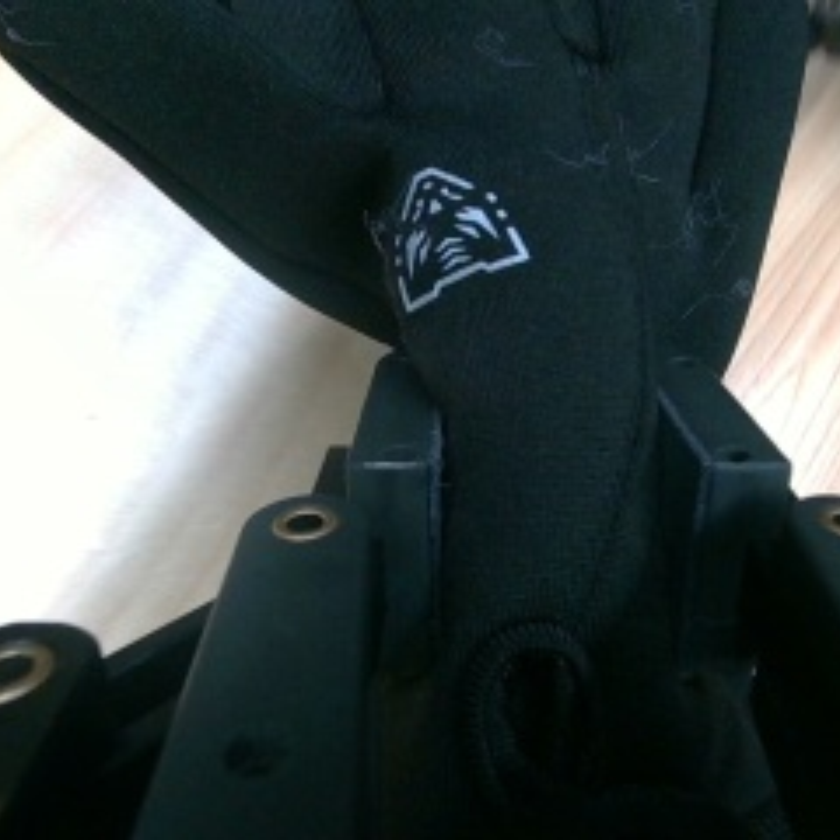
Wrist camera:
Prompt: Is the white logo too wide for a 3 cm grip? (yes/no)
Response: No.

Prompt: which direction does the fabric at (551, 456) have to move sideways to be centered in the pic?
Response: Left.

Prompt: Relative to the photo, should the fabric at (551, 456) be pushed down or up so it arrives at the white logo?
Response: Up.

